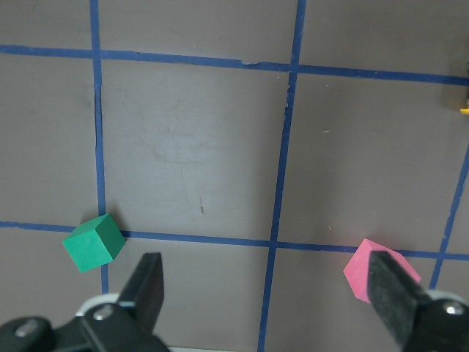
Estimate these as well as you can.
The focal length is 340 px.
If you stood behind the lens, would the green cube seen at <93, 245> be on your right compared to the pink cube seen at <355, 271>?
no

Which way would a fan aimed from the green cube seen at <93, 245> at the pink cube seen at <355, 271> push the air, left or right as seen by the camera?
right

